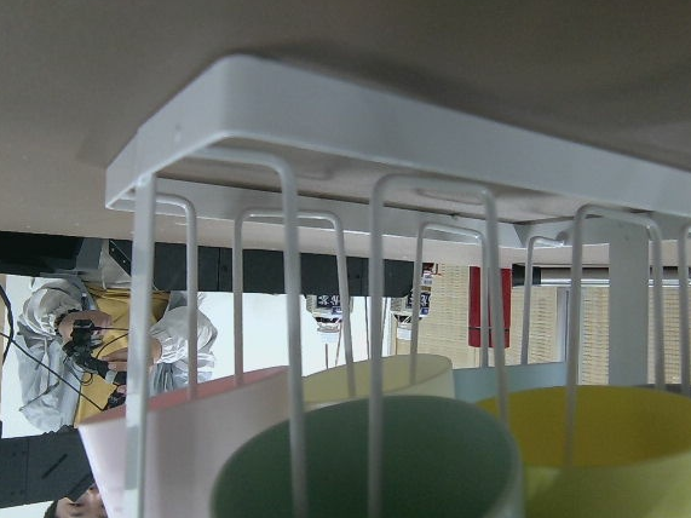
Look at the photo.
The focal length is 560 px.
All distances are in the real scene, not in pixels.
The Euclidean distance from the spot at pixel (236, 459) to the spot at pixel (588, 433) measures 114 millimetres.
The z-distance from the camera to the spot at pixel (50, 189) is 254 millimetres.
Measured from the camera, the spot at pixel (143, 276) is 147 millimetres away.
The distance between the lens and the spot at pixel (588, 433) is 183 millimetres.
